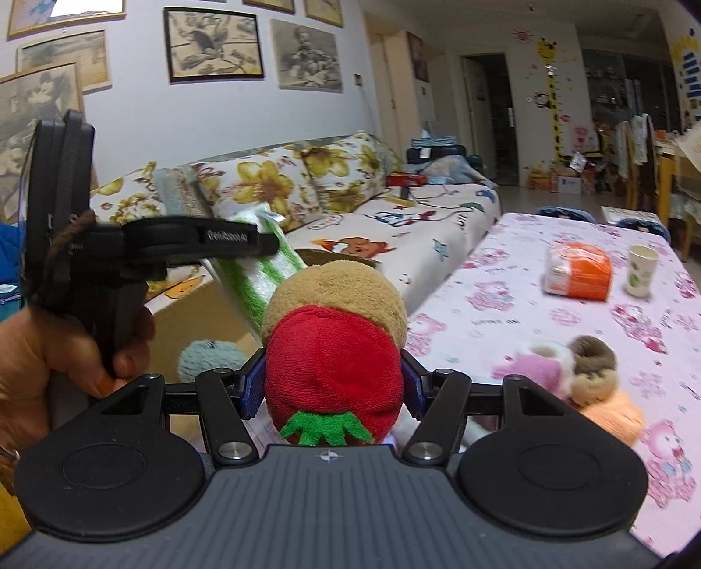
<question>Can you tell me which is farther away, the point at (315, 159) or the pink tablecloth at (525, 315)?</question>
<answer>The point at (315, 159).</answer>
<question>Under 100cm from the camera, the point at (554, 115)?</question>
<answer>No.</answer>
<question>distance the point at (112, 306) and the pink tablecloth at (525, 315)</question>
<answer>Approx. 45.1cm.</answer>
<question>Tell me the distance between the camera and the point at (112, 306).</question>
<answer>Approx. 13.2cm.</answer>
<question>The point at (436, 34) and the point at (314, 89): which one is nearer to the camera?</question>
<answer>The point at (314, 89).</answer>
